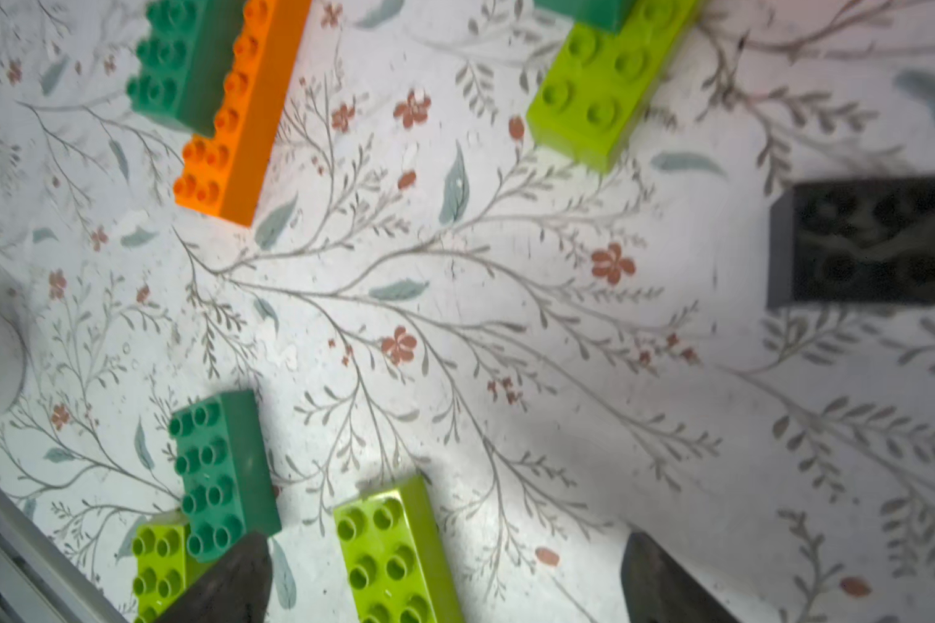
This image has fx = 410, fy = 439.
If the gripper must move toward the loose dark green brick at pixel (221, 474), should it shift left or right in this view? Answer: Left
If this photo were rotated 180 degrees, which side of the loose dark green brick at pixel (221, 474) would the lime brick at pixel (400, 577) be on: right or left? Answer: Left
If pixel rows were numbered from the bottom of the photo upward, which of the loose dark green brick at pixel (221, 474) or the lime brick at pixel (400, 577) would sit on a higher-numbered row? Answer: The loose dark green brick
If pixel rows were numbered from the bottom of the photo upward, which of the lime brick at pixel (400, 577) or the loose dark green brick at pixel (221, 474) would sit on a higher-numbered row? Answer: The loose dark green brick
